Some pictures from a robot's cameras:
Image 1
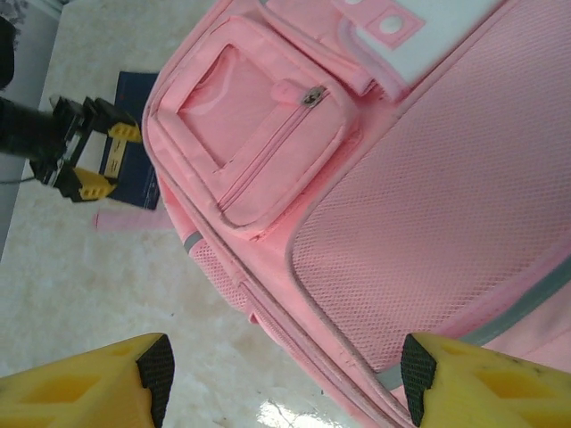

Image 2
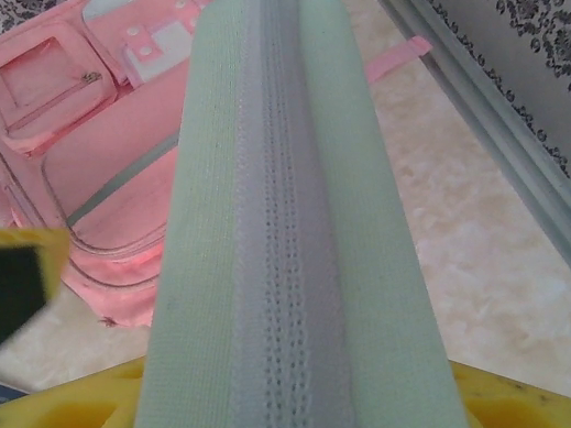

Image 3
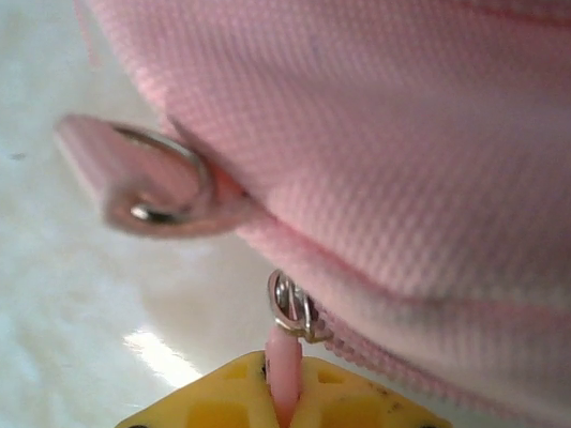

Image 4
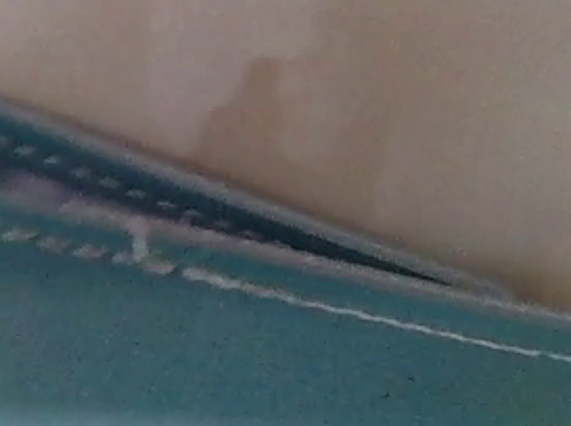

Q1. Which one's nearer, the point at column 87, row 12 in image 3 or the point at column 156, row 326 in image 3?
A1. the point at column 156, row 326 in image 3

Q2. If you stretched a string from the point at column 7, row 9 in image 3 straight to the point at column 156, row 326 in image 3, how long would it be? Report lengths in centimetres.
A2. 17.1 cm

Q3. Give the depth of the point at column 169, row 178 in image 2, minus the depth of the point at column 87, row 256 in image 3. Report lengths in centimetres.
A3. 18.4 cm

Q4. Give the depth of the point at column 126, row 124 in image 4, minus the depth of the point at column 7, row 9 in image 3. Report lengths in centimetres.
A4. -11.7 cm

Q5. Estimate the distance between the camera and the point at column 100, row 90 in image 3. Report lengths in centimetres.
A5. 17.7 cm

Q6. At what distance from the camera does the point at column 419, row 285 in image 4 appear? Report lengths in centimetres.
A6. 7.6 cm

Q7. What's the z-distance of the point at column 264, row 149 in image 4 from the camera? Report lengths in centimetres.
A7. 8.6 cm

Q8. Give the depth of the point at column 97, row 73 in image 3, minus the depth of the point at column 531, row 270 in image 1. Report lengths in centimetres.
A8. 3.5 cm

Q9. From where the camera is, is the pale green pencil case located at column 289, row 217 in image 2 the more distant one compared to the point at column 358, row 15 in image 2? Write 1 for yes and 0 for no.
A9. 0

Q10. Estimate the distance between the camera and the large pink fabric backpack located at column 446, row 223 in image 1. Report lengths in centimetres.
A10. 16.5 cm

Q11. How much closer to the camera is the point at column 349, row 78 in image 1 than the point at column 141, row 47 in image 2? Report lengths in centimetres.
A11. 23.5 cm

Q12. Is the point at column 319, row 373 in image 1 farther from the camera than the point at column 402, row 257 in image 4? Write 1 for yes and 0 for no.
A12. 1

